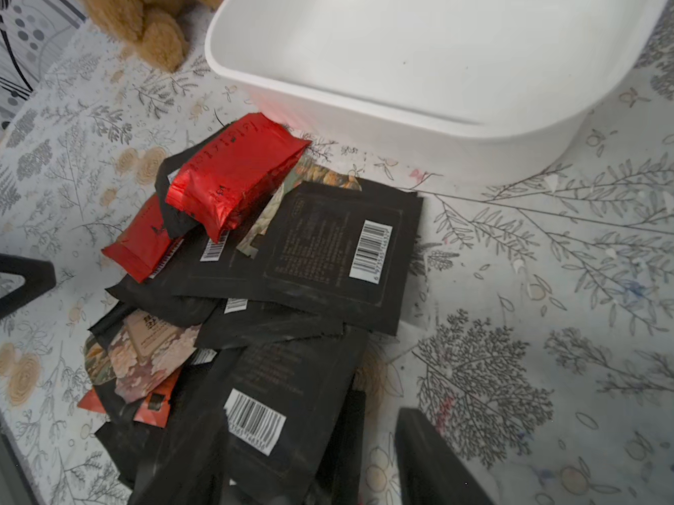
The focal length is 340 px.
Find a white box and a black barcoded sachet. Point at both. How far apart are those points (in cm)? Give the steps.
White box: at (435, 36), depth ≈ 23.9 cm
Black barcoded sachet: at (282, 403), depth ≈ 15.9 cm
Gap across the image ≈ 22.7 cm
Depth gap = 23.9 - 15.9 = 8.0 cm
Distance = sqrt(gap across the image^2 + depth gap^2) = sqrt(22.7^2 + 8.0^2) = 24.1 cm
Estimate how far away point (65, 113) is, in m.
0.439
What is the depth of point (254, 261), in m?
0.216
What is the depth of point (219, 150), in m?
0.243
